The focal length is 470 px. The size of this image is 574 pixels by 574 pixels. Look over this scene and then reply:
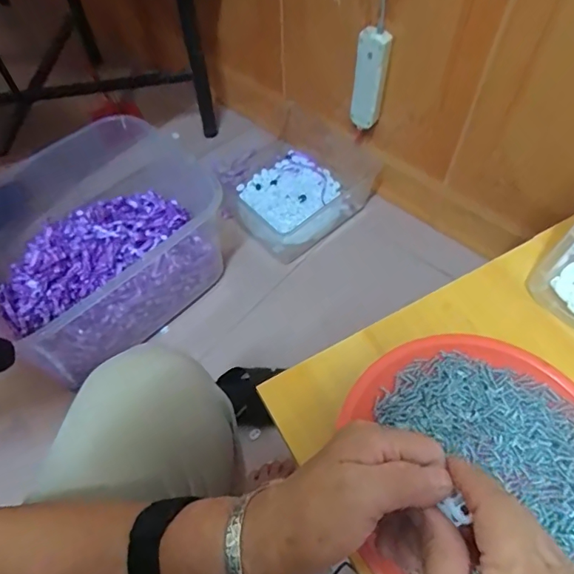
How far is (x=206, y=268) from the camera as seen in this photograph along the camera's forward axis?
39.94 inches

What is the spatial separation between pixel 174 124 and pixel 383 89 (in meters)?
0.607

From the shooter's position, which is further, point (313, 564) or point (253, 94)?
point (253, 94)

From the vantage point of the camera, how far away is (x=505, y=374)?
362 mm

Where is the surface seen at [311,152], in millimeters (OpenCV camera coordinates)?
(64, -360, 1254)

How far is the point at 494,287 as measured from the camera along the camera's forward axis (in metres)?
0.420

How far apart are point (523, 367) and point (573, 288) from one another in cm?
9.6

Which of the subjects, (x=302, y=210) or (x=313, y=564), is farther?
(x=302, y=210)

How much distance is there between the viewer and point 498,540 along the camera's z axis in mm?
205

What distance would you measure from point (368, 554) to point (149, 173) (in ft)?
3.903

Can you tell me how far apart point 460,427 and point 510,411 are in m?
0.040

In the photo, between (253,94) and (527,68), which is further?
(253,94)

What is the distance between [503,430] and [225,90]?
117.7 centimetres

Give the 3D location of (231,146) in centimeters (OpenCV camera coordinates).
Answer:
(-13.8, -34.7, 116.5)

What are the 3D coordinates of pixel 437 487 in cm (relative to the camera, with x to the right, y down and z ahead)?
(7.6, 10.2, 23.9)

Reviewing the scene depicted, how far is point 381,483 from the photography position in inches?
9.19

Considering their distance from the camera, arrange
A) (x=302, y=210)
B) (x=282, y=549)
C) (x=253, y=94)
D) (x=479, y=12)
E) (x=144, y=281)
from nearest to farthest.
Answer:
(x=282, y=549) → (x=479, y=12) → (x=144, y=281) → (x=302, y=210) → (x=253, y=94)

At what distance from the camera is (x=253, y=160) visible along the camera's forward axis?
122.1cm

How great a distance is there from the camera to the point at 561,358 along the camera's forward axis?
15.32 inches

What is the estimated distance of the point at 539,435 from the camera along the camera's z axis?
0.343 metres

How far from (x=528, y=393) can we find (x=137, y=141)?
113.1 cm

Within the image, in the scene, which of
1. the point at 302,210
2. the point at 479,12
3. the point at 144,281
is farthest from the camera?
the point at 302,210

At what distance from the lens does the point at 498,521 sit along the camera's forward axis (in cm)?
21.2
